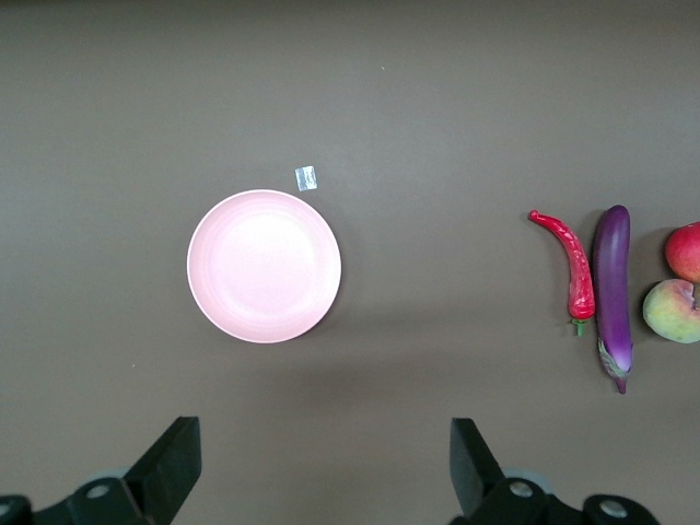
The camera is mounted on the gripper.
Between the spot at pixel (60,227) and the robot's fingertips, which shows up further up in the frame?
The spot at pixel (60,227)
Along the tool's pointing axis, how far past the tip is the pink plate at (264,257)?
Approx. 39.8 cm
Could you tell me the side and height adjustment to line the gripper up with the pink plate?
Left: 10.8 cm / up: 4.0 cm
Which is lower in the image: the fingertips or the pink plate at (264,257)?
The fingertips
